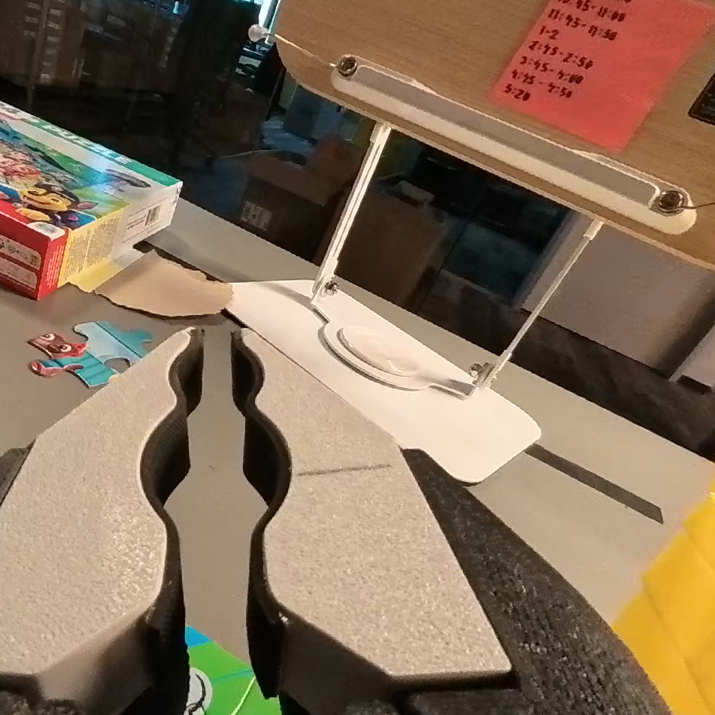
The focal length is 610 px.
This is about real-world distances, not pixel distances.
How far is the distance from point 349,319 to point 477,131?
0.168 metres

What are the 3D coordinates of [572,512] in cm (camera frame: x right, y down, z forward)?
(12.0, 9.3, 39.3)

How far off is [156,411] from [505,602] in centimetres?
6.0

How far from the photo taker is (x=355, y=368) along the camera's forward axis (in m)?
0.420

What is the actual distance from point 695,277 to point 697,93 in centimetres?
391.5

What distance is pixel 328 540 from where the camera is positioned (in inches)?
3.15

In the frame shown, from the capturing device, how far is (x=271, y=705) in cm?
18.0

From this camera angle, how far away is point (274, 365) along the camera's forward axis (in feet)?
0.382

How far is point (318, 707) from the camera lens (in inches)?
2.89

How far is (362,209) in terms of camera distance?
113.48 inches

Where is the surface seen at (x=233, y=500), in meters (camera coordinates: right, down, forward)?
(-0.055, 0.062, 0.252)

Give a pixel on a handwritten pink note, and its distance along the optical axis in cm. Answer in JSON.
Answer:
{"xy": [603, 53], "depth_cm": 37.6}

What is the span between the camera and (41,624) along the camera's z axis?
0.201 feet

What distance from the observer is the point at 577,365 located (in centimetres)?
351.0
